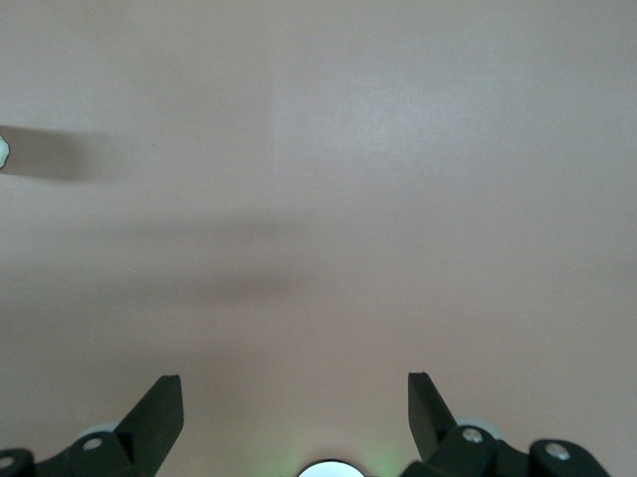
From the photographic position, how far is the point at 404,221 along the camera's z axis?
24.78 inches

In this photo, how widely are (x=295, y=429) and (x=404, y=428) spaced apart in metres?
0.202

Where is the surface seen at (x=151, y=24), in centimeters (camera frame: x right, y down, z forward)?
(-25.2, -32.2, 56.9)

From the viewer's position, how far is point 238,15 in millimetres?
566

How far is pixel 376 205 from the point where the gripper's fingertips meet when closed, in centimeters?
48.5

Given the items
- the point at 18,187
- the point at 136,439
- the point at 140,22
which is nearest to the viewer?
the point at 136,439

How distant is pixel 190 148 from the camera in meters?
0.605

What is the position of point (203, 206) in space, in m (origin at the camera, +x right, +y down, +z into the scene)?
(-0.189, -0.055, 0.623)

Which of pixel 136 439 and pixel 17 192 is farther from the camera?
pixel 17 192

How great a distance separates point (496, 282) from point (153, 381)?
62.4 centimetres

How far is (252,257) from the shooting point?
2.102 feet

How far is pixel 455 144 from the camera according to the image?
60.5cm

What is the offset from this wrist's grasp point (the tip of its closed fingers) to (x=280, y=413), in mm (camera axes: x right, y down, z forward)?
(-63, 258, 536)

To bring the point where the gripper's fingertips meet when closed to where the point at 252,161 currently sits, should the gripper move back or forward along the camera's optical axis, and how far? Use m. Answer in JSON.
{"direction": "forward", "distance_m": 0.445}

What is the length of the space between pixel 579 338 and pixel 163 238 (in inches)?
29.04

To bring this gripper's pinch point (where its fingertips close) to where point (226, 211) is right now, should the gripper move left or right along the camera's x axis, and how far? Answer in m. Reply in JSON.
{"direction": "left", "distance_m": 0.142}

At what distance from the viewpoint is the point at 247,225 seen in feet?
2.067

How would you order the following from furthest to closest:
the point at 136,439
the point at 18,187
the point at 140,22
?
1. the point at 18,187
2. the point at 140,22
3. the point at 136,439

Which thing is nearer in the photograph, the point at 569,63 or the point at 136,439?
the point at 136,439

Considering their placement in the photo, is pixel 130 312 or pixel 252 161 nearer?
pixel 252 161

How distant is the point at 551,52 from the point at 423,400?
0.647 m

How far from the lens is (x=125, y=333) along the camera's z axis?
666 millimetres

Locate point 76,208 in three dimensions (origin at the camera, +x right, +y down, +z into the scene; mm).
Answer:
(-398, -52, 622)

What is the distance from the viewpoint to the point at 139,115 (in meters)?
0.594

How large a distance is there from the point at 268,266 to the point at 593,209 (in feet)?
1.786

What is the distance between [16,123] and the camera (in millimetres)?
594

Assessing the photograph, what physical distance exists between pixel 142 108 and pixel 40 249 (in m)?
0.295
